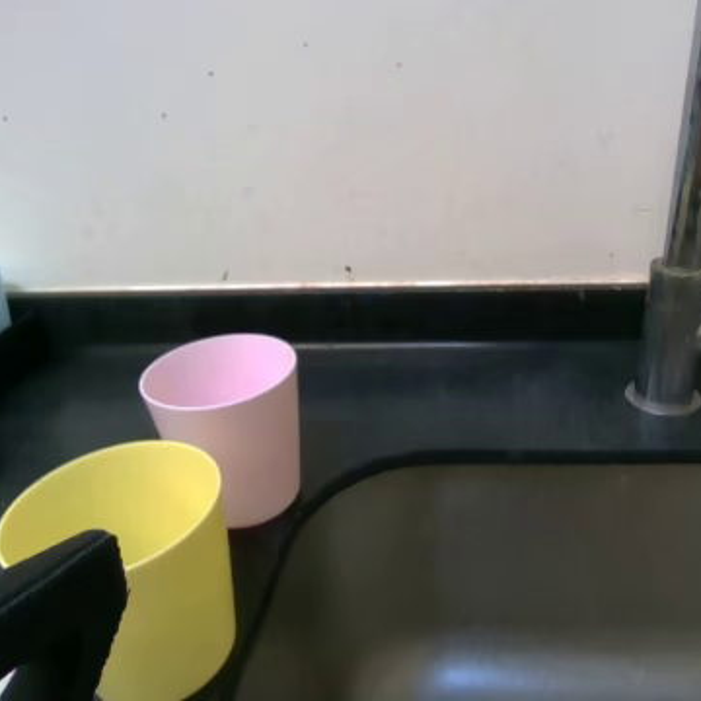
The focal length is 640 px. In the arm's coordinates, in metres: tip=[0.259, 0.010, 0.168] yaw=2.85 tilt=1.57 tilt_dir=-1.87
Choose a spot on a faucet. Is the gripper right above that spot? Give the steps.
Faucet: pixel (698, 195)
Where the gripper would land: below the picture
Error right in the picture: about 0.143 m
Error up in the picture: about 0.286 m
Picture right, in the arm's axes = (cos(yaw), sin(yaw)) = (cos(2.85), sin(2.85)) = (-0.958, 0.287)
Picture up, in the arm's axes = (-sin(yaw), cos(yaw)) = (-0.287, -0.958)
Move = error right * picture right + error up * picture up = 0.143 * (-0.958, 0.287) + 0.286 * (-0.287, -0.958) = (-0.219, -0.233) m
Goal = tip + move = (0.259, 0.010) + (-0.219, -0.233) = (0.040, -0.223) m
Distance to move = sqrt((-0.219)^2 + (-0.233)^2) = 0.320 m
Lined up (within 0.02 m)? 0.320 >= 0.02, so no
